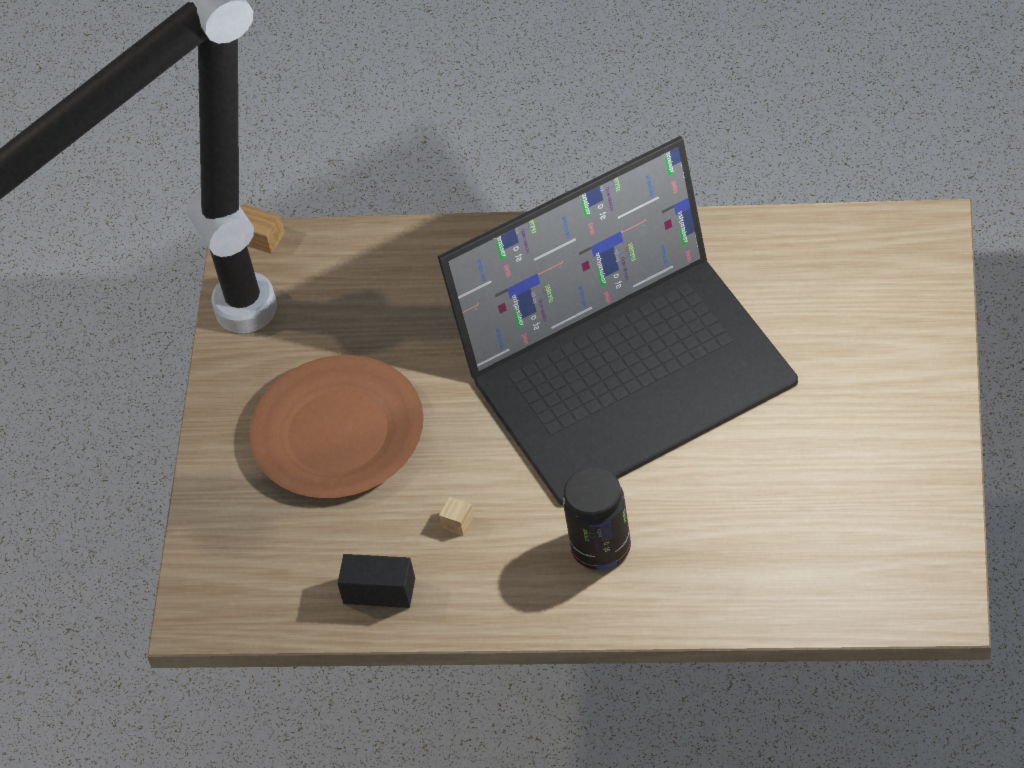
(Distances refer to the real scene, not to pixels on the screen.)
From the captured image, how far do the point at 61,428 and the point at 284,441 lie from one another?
3.308 ft

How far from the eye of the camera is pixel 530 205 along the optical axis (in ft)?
16.136

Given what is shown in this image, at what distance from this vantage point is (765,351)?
3829mm

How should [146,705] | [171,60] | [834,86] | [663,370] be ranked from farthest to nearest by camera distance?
[834,86] → [146,705] → [663,370] → [171,60]

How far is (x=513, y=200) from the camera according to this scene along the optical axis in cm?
492.8

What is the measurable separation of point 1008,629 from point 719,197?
0.917 m

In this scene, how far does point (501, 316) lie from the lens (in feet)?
12.507

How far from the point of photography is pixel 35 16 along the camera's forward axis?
17.373ft

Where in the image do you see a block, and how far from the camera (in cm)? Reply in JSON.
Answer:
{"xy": [264, 228], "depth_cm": 400.6}

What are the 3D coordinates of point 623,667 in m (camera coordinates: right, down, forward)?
(0.160, 0.406, 4.386)

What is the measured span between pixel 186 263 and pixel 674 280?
1.252m

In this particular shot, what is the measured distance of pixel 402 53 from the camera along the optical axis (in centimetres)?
514.7

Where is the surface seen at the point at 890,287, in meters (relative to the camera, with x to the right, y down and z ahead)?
(0.480, -0.122, 3.882)

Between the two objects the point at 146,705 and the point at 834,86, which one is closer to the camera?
the point at 146,705

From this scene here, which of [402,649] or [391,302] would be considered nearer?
[402,649]

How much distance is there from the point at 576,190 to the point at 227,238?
440mm

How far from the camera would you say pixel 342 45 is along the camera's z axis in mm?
5174

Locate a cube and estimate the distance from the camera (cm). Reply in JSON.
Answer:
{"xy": [456, 516], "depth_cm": 371.1}

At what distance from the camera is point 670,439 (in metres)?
3.765
